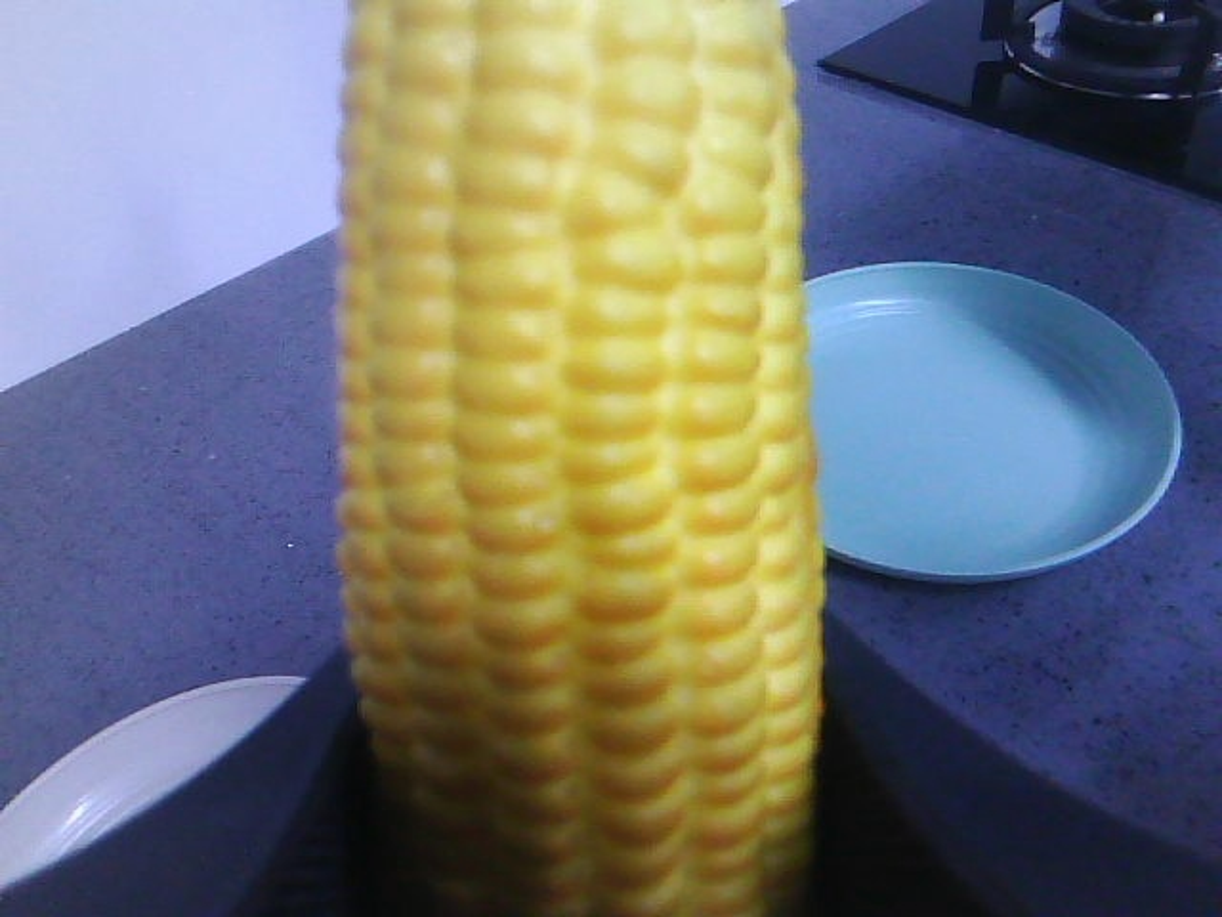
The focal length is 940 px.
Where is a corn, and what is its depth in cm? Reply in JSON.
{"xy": [583, 553], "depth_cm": 7.6}
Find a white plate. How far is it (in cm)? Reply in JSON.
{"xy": [155, 749], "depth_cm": 36.1}
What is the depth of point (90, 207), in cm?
55.6
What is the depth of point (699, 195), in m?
0.075
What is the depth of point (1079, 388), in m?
0.437
